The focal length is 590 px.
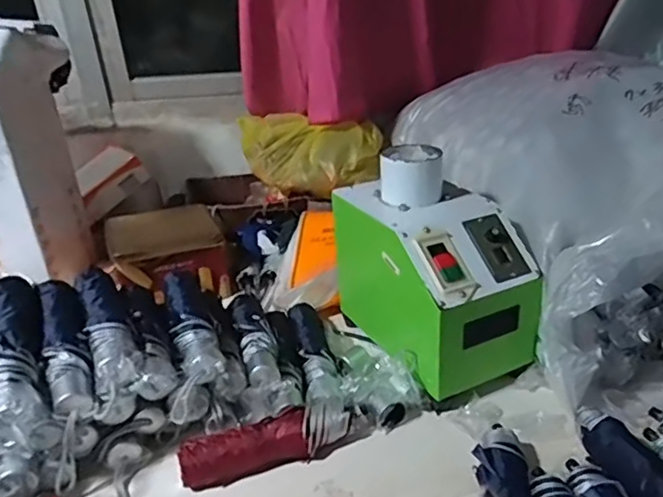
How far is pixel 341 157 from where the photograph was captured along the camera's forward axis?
1.216 metres

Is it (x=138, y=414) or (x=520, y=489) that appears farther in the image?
(x=138, y=414)

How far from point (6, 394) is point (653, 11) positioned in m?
1.532

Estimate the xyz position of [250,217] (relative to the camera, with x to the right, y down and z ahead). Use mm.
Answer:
(-161, -59, 1245)

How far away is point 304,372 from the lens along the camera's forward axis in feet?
2.718

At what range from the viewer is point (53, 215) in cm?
110.0

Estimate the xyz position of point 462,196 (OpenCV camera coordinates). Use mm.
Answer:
(190, -73, 846)

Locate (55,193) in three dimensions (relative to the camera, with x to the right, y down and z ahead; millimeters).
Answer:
(-469, -89, 1093)

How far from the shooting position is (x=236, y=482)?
0.703 m

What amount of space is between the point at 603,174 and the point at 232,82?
0.790 m

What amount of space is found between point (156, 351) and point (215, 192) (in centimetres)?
68.5

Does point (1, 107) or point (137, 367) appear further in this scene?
point (1, 107)

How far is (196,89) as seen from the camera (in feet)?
4.334

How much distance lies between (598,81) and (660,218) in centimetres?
36.6

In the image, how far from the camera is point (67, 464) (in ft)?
2.282

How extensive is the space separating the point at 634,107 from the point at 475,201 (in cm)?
32.5

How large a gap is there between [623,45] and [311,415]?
4.174 ft

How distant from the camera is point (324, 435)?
0.721 m

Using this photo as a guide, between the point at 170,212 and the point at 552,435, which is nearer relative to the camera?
the point at 552,435

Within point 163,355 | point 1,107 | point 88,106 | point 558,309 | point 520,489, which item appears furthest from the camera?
point 88,106

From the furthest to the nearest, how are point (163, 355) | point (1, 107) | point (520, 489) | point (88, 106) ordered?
1. point (88, 106)
2. point (1, 107)
3. point (163, 355)
4. point (520, 489)

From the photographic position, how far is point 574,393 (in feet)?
2.314

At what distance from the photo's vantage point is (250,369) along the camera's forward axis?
2.590 feet
